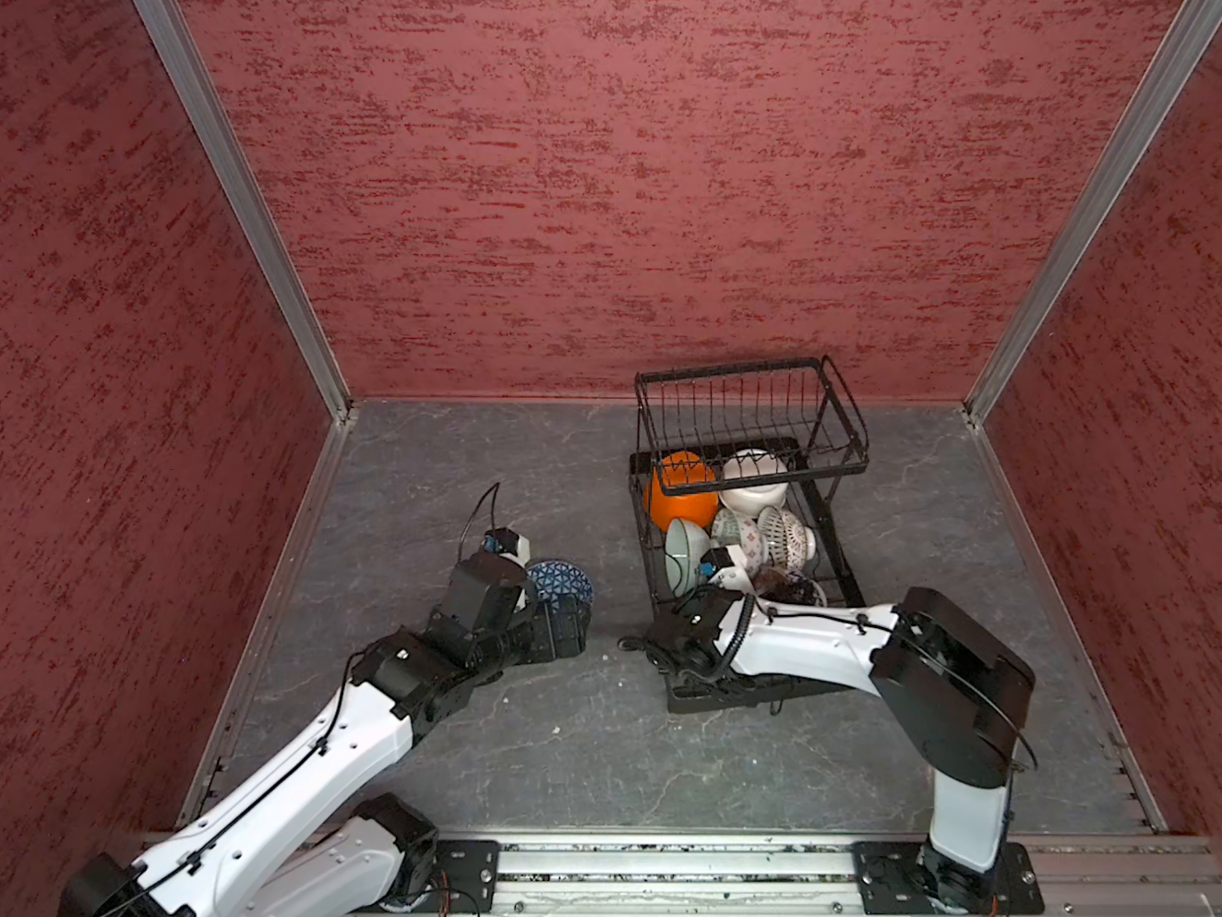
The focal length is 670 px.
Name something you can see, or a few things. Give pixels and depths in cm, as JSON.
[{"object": "white lattice patterned bowl", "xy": [786, 544], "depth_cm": 92.2}, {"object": "orange square bowl", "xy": [702, 511], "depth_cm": 101.2}, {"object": "aluminium base rail", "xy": [540, 876], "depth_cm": 76.4}, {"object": "black wire dish rack", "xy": [702, 433], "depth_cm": 92.7}]
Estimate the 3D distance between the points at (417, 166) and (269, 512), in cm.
57.0
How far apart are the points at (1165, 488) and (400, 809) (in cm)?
98.3
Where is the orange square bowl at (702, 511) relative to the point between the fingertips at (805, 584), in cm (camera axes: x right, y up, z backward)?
-11.4, 8.3, -15.9
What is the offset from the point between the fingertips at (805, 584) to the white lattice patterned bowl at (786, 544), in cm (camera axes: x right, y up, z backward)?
-0.8, 4.3, -6.9
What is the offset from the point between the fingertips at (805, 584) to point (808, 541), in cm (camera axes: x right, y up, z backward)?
2.9, 4.3, -9.7
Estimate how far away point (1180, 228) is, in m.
0.830
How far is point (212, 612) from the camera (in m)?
0.895
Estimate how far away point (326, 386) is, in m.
1.226
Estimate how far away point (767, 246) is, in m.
1.020
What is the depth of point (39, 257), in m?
0.636
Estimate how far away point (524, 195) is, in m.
0.956
